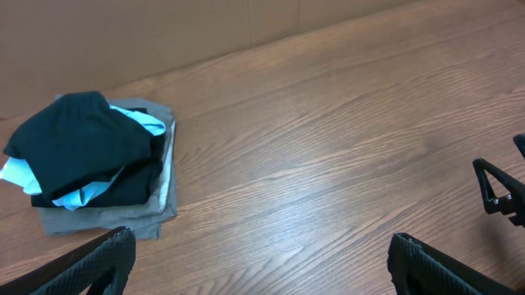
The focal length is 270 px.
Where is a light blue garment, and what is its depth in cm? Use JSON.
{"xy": [15, 172], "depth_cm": 44.9}
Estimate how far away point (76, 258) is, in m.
0.068
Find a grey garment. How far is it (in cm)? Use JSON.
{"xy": [143, 217], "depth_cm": 52.5}
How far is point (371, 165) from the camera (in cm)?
59.8
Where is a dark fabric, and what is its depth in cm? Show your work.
Position in the image: (79, 139)
Edges: (34, 174), (124, 114)
Size in the image = sqrt((124 - 34)^2 + (174 - 114)^2) = 108 px
Physical size: about 16.8 cm
Distance from the camera = focal length * physical size / size in the image = 270 * 16.8 / 108 = 42.0 cm
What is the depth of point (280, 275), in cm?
50.6
